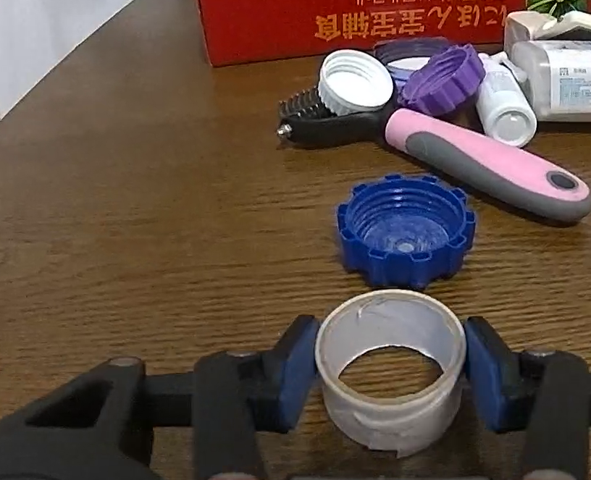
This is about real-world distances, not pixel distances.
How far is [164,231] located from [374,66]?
14.5cm

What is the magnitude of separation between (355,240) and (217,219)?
8.4 centimetres

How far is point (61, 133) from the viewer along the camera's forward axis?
0.360 meters

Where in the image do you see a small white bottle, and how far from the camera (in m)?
(505, 108), 0.253 m

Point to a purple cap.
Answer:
[444,79]

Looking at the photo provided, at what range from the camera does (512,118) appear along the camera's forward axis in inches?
10.06

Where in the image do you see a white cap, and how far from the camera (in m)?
(357, 80), 0.280 m

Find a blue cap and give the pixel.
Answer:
(405, 240)

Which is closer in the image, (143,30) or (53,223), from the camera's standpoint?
(53,223)

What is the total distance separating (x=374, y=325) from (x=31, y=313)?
0.154 meters

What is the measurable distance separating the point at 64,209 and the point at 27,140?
11.9cm

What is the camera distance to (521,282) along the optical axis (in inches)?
7.70

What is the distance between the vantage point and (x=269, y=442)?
162 mm

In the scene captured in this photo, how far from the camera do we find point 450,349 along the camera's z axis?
0.484 feet

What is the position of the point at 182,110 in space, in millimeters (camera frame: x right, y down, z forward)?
(-79, -86, 357)

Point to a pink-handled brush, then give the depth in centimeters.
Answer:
(469, 162), 23.3 centimeters

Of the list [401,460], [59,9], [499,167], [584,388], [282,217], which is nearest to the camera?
[584,388]

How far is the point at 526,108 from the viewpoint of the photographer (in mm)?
253

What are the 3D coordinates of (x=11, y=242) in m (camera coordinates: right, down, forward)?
(-0.154, 0.004, 0.263)

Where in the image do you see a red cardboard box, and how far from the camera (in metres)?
(397, 21), 0.383 metres

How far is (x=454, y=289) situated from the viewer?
199 millimetres

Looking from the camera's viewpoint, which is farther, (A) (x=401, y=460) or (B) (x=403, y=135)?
(B) (x=403, y=135)

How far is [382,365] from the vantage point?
0.169 meters
